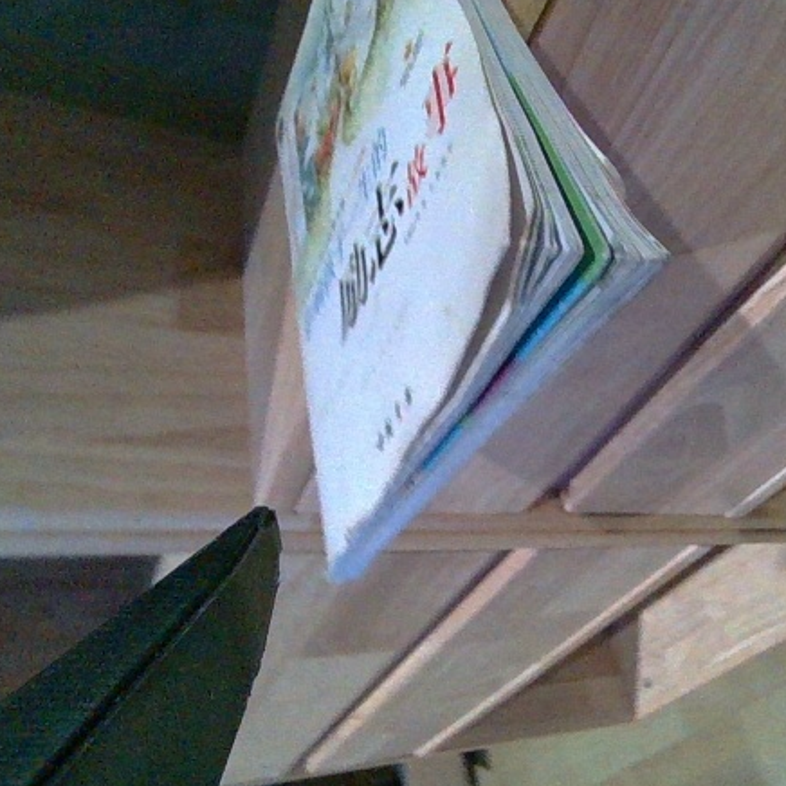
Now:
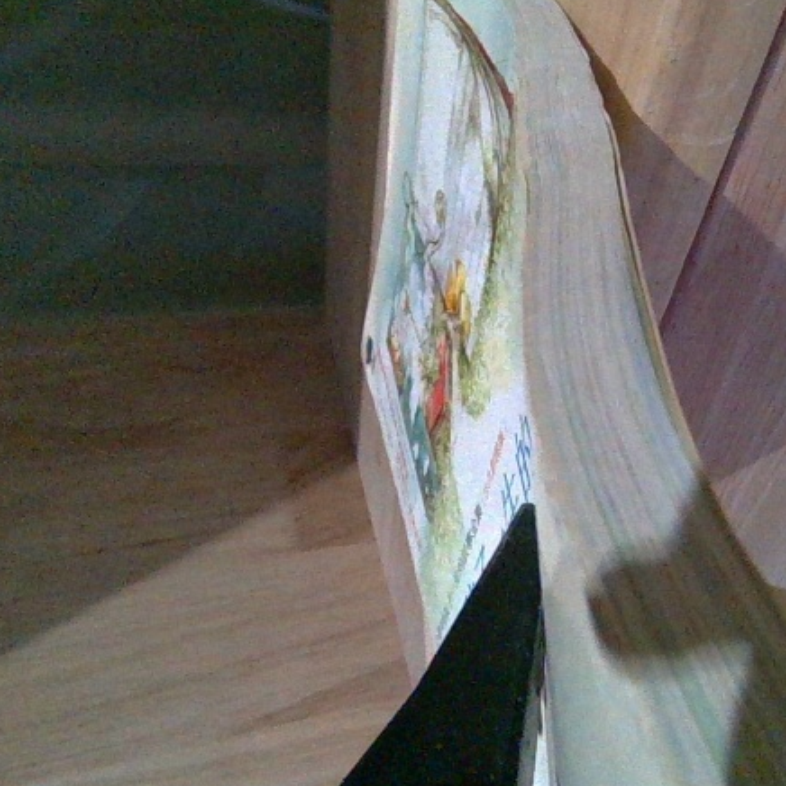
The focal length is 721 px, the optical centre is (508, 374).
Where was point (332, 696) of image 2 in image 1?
[184, 437]
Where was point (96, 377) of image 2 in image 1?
[12, 143]
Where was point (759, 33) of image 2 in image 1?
out of view
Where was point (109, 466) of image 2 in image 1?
[15, 219]
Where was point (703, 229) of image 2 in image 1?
hidden
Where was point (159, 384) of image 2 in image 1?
[73, 166]
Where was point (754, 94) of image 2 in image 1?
out of view
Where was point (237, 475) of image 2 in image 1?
[133, 257]
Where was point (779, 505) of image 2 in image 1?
hidden
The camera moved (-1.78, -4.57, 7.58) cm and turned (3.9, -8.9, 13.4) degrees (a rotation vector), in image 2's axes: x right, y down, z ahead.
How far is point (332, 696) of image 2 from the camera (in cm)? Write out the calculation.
Same point in image 1: (184, 437)
Lens distortion: small
Corrected for the turn = (184, 437) rotated by (-3.9, 8.9, -13.4) degrees = (335, 540)
Shift in y = 540 − 696 = -156 px
Pixels from centre = 540 − 374 = 166 px
Depth = (focal length × move down − pixels from centre × move ahead) / shift = (721 × (-4.57) − 166 × 7.58) / (-156) = (-3294.97 − 1258.28) / (-156) = -4553.25 / (-156) = 29.2 cm
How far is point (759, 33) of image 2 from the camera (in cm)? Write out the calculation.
Same point in image 1: out of view, so can't triangulate
Depth ≈ 9.7 cm
